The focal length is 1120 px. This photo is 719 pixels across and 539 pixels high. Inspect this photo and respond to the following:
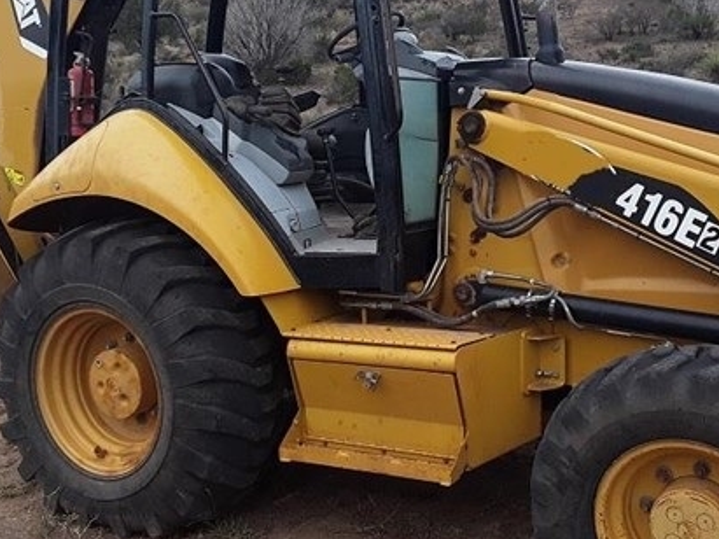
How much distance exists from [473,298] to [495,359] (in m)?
0.30

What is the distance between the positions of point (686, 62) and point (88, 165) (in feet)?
77.1

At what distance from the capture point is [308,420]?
418cm

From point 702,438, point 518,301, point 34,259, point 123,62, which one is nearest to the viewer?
point 702,438

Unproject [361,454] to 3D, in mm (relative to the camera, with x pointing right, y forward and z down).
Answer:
(7, 4058, 666)

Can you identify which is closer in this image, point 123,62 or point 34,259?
point 34,259

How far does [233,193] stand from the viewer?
14.0ft

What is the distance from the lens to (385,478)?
4.89 metres

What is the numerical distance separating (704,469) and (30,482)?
10.1ft

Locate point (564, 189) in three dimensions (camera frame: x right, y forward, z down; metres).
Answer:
(0.70, 3.78, -0.27)

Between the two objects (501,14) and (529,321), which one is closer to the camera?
(529,321)

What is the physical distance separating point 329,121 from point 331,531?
1.83 m

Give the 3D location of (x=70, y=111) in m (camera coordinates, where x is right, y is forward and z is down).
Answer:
(-1.33, 5.14, -0.73)

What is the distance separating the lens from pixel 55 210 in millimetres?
4841

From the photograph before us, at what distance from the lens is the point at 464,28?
12.4m

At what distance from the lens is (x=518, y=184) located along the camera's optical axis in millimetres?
3959

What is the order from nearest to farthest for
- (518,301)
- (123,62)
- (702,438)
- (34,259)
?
(702,438) → (518,301) → (34,259) → (123,62)

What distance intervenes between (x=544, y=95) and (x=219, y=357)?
154cm

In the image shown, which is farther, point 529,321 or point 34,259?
point 34,259

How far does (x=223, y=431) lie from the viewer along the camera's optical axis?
4.20 meters

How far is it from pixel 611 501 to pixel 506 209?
1.12m

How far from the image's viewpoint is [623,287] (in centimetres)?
381

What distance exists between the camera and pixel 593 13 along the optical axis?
102 feet
